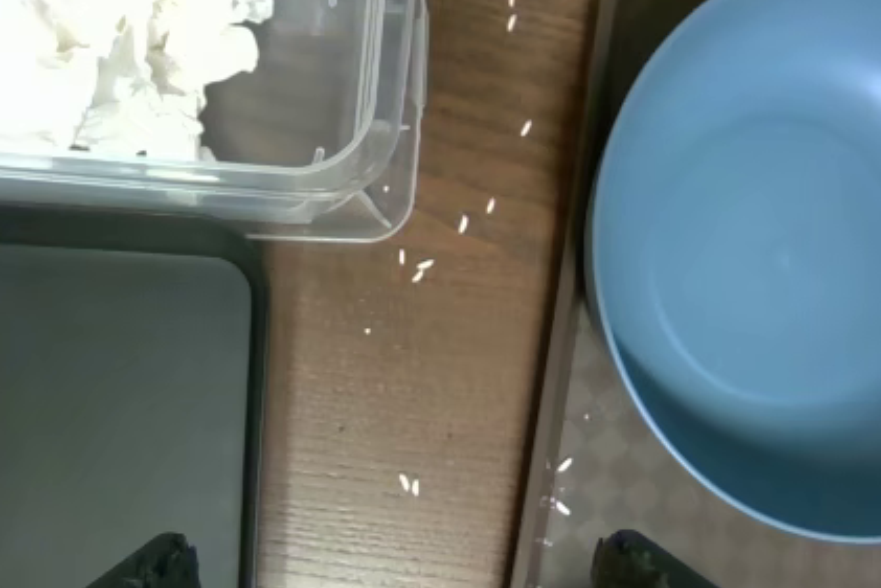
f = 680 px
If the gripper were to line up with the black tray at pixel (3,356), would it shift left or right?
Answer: Should be left.
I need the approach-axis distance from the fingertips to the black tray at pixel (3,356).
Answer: 0.143 m forward.
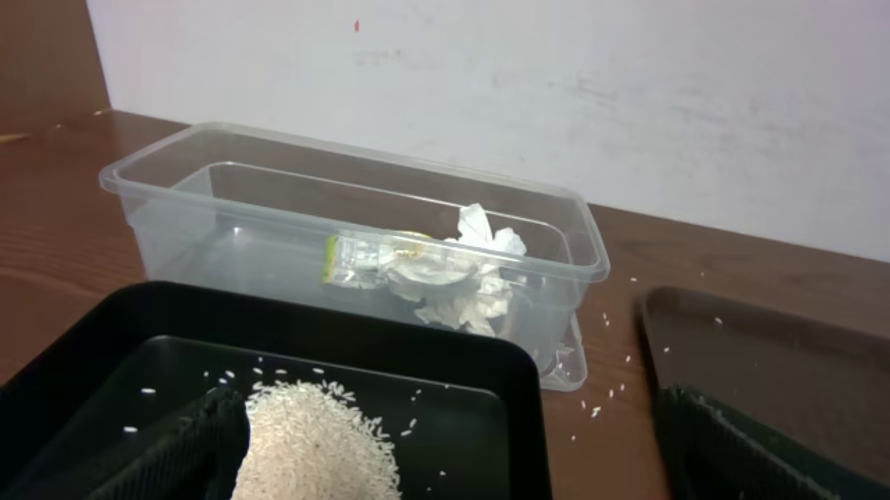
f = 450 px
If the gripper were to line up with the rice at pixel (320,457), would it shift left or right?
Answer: Should be left.
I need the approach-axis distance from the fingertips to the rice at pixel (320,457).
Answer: 0.102 m forward.
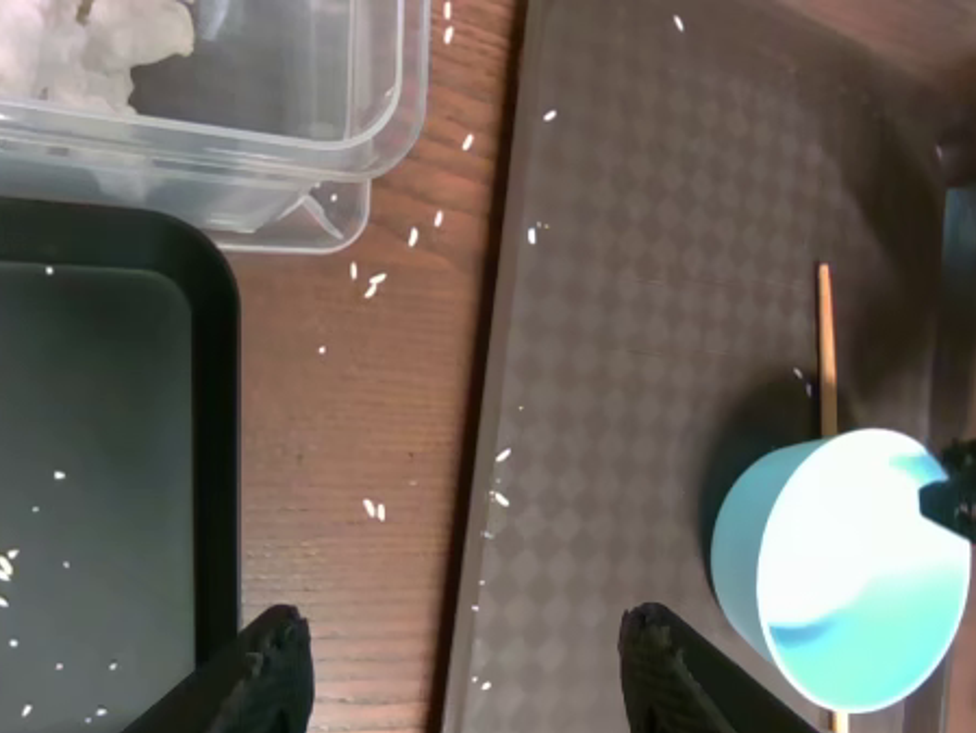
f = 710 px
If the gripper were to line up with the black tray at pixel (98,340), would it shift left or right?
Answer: Should be left.
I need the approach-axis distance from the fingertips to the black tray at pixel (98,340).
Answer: 0.133 m forward.
